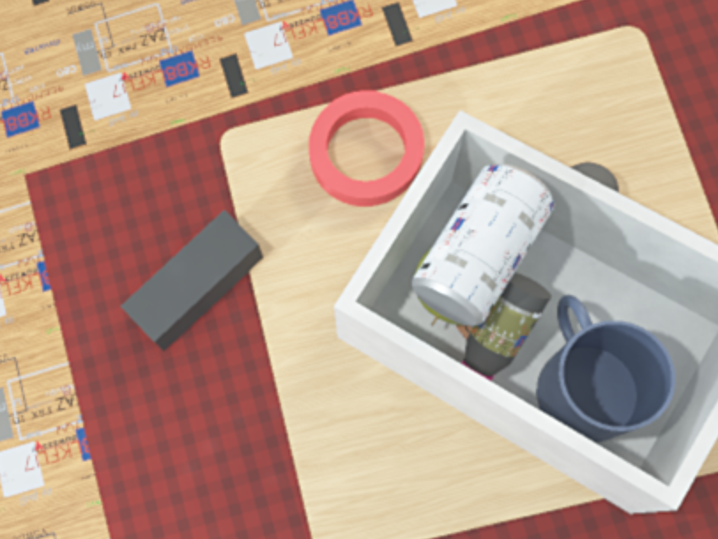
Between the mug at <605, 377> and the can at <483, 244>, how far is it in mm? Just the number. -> 203
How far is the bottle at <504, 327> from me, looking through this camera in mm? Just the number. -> 773
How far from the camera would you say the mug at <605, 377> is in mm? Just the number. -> 842
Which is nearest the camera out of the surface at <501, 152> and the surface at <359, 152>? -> surface at <501, 152>
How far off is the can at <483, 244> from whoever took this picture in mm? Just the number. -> 731
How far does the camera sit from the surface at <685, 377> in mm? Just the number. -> 846
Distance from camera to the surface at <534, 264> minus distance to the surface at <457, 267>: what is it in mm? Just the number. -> 151
